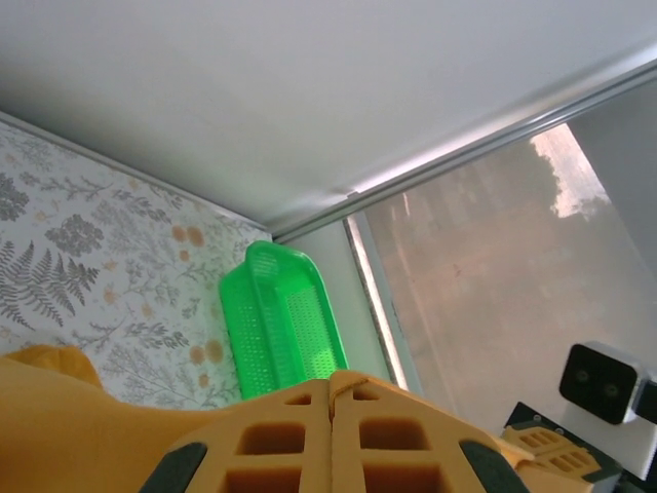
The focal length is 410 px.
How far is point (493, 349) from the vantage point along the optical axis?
2.626ft

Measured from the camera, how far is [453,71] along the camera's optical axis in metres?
0.67

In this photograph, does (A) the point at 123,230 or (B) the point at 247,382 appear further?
(B) the point at 247,382

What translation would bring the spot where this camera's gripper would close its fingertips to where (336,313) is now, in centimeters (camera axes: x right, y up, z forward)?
(2.8, -13.0, 90.1)

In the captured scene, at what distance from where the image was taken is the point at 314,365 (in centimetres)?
83.1

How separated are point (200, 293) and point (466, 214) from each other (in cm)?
57.1

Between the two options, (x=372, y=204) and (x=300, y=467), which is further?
(x=372, y=204)

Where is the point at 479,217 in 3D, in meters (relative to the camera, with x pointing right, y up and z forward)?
(0.332, 0.062, 0.858)

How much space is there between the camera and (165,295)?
0.59m

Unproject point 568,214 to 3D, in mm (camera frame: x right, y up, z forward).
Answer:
(478, 64, 785)

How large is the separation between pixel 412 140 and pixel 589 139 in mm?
346

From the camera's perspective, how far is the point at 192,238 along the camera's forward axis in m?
0.70

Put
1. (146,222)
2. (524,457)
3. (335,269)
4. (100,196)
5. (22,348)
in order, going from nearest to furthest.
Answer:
(524,457) < (22,348) < (100,196) < (146,222) < (335,269)

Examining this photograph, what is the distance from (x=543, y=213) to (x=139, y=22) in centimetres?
76.2

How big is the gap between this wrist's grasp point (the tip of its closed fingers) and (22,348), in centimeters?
43.5

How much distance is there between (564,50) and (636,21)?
0.12 m

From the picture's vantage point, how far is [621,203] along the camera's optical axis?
0.75 m

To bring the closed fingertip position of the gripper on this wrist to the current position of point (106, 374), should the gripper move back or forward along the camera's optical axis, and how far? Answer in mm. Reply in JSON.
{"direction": "forward", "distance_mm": 373}

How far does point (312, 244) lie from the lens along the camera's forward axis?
1.06 metres

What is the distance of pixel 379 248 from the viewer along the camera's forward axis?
0.95 m

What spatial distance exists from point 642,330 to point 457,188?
1.393ft

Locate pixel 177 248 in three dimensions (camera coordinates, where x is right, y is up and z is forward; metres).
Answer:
(-0.239, -0.002, 0.655)

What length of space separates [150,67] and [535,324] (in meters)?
0.78

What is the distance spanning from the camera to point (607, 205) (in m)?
0.76

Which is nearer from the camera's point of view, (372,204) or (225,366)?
(225,366)

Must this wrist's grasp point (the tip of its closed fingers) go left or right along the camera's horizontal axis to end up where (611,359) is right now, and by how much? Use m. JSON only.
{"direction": "right", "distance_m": 0.182}

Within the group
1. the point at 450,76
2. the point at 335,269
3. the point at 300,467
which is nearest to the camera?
the point at 300,467
